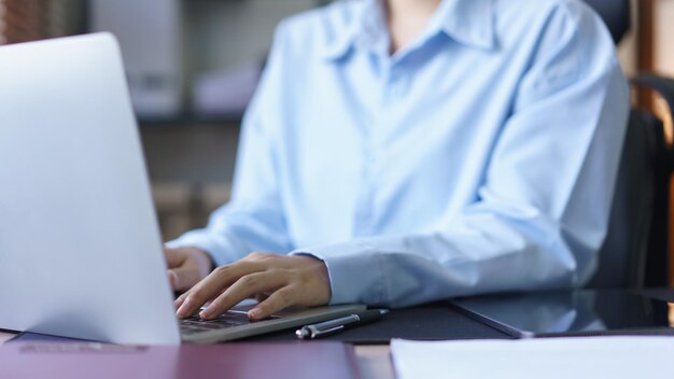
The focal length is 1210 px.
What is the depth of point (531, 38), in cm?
190.2
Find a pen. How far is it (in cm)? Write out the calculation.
Location: (339, 324)
Endpoints: (296, 335), (388, 311)
Apparent size = sqrt((388 - 296)^2 + (335 - 311)^2) = 95 px
True size: about 10.5 cm
Depth = focal length * true size / apparent size = 1210 * 10.5 / 95 = 133.7 cm
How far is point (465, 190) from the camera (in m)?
1.911
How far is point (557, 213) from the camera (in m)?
1.762
